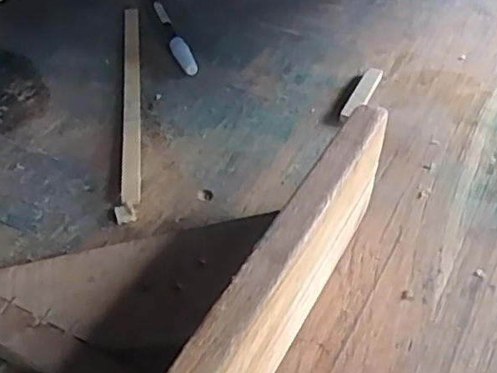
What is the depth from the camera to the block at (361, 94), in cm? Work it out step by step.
Opposite edges: (374, 68), (343, 121)
Actual span across the view ~ 3.8 cm
Span in the image = sqrt((374 - 343)**2 + (121 - 68)**2) = 61 px
Focal length ~ 610 px
Depth = focal length * actual span / span in the image = 610 * 3.8 / 61 = 38.0 cm
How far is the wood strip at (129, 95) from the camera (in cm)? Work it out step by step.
Opposite edges: (131, 8), (131, 206)
Actual span across the view ~ 12.4 cm
Span in the image = 206 - 8 = 198 px
Depth = focal length * actual span / span in the image = 610 * 12.4 / 198 = 38.2 cm
